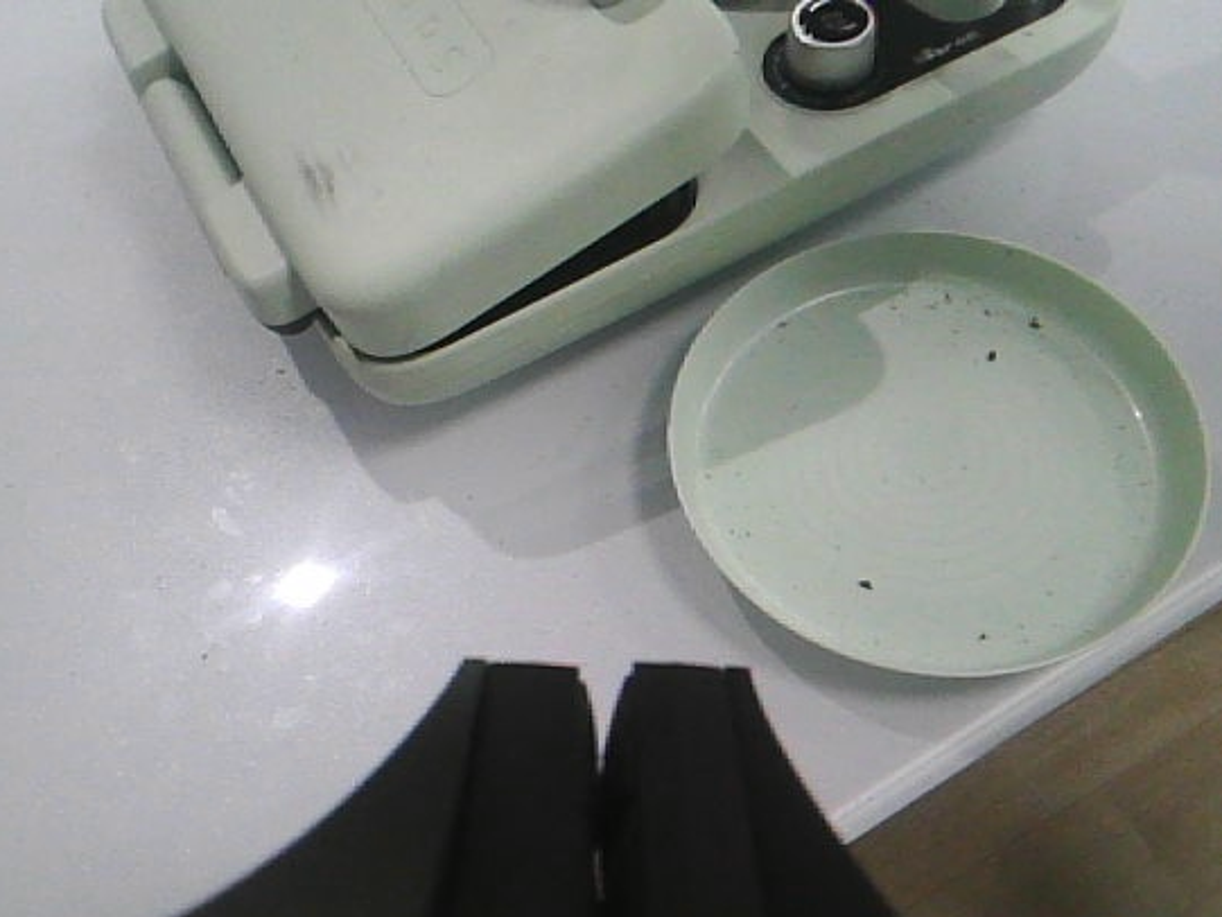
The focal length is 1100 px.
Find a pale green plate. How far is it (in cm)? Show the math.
Position in the image: (938, 450)
Edge pixels: (671, 455), (1205, 455)
Apparent size = 1205 - 671 = 534 px
Real size: about 18.1 cm
Depth = focal length * real size / apparent size = 1100 * 18.1 / 534 = 37.3 cm
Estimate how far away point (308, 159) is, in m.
0.372
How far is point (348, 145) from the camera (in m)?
0.370
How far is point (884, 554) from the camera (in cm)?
38.8
